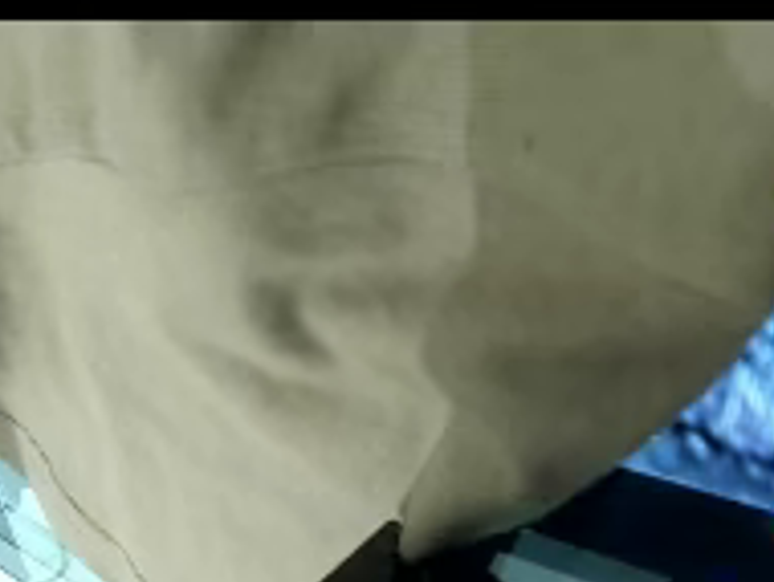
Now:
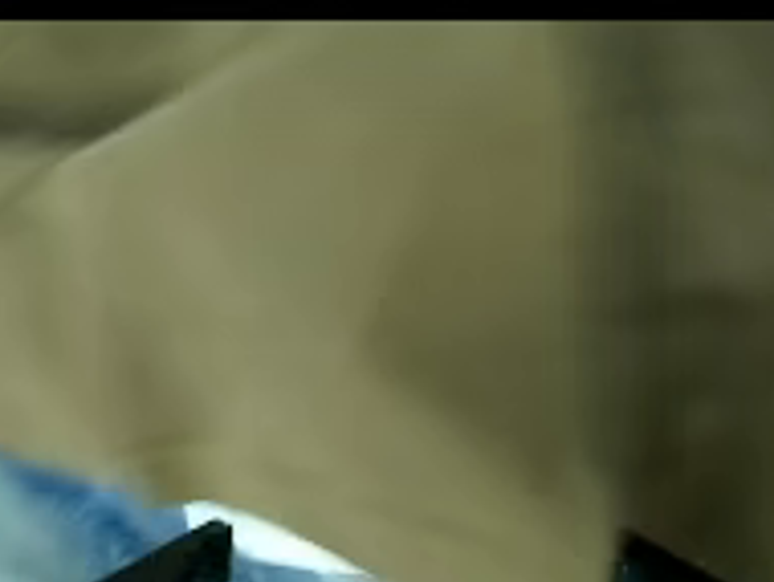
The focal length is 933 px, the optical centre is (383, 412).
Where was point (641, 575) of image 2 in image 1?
on the gripper
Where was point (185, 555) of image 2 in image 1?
on the gripper
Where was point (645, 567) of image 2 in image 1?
on the gripper
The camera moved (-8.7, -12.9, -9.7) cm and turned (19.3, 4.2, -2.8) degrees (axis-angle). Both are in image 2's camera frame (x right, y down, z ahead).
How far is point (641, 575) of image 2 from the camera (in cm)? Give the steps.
Match in image 1: it moves with the camera, so can't triangulate
Depth by eye ~ 14.4 cm
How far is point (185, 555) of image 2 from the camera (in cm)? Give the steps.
Match in image 1: it moves with the camera, so can't triangulate
Depth by eye ~ 14.7 cm
